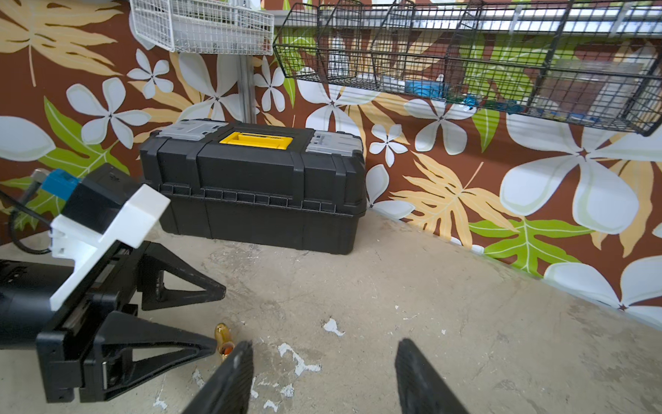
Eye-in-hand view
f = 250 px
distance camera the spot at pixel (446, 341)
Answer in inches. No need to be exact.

14 in

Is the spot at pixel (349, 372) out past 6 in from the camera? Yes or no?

Yes

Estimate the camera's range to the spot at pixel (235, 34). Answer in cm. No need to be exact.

56 cm

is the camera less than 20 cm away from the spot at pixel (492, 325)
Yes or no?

No

